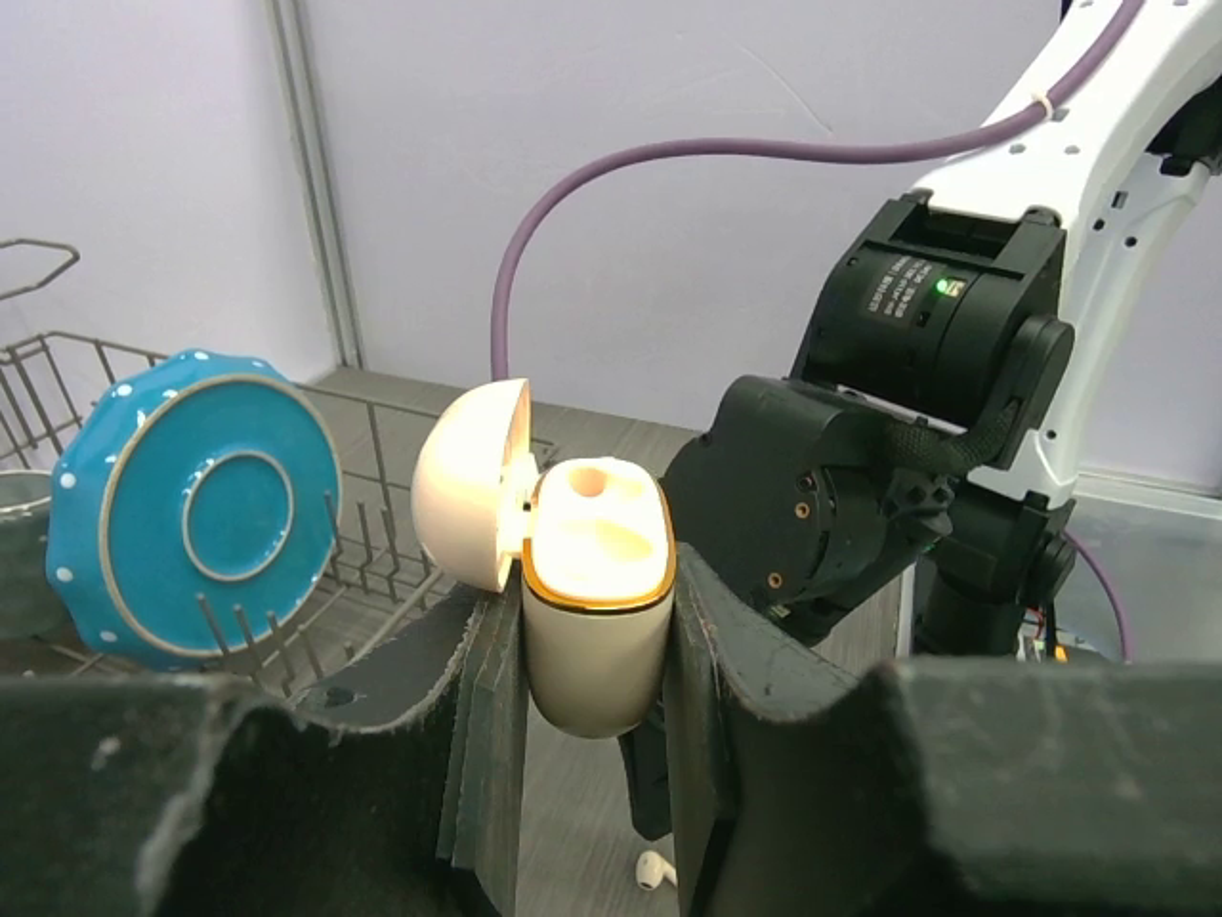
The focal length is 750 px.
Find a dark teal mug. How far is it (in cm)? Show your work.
Location: (31, 610)
Opposite edges: (34, 470), (34, 635)
Size in pixels = 635 - 470 = 165 px
Physical size ≈ 11.0 cm
Distance from the camera = focal length × physical size / size in pixels = 750 × 11.0 / 165 = 50.0 cm
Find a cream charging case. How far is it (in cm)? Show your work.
Location: (583, 524)
Opposite edges: (457, 399), (659, 682)
Size in pixels = √((659 - 457)² + (682 - 399)²) = 348 px
Physical size ≈ 5.1 cm
Distance from the camera = focal length × physical size / size in pixels = 750 × 5.1 / 348 = 11.0 cm
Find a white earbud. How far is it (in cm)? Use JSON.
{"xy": [655, 870], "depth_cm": 39.4}
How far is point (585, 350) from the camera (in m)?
0.884
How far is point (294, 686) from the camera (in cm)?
51.1
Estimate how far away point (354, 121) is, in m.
0.859
